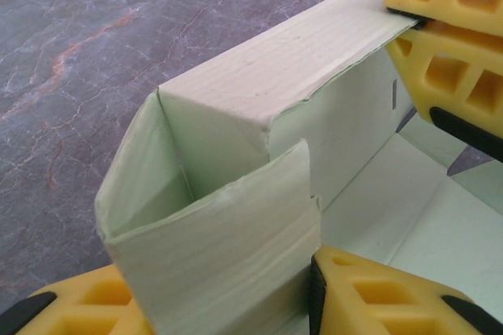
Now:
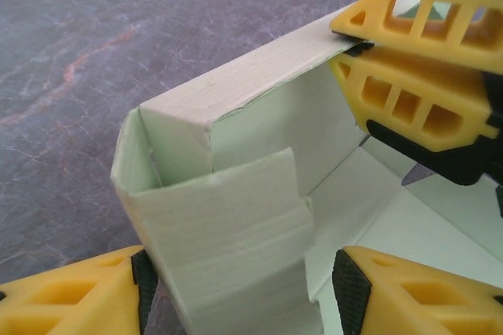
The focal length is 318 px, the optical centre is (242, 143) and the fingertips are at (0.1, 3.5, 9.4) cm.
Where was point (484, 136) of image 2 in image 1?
out of view
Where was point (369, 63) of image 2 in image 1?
[440, 37]
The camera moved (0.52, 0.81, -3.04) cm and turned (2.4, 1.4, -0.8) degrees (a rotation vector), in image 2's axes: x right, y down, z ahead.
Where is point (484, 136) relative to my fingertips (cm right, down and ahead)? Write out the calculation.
Same point in image 1: out of view, so can't triangulate
Estimated depth ≈ 9.2 cm
Right of the camera = (x - centre x) × depth / focal length = (484 - 242) × 9.2 / 318 = 7.0 cm
Down from the camera = (y - centre y) × depth / focal length = (136 - 143) × 9.2 / 318 = -0.2 cm
From the fingertips = (right, down, depth) - fingertips = (7.0, -0.2, 9.2) - (0.1, 3.5, 9.4) = (6.9, -3.7, -0.2) cm
If I closed now, would that point be between the fingertips? no
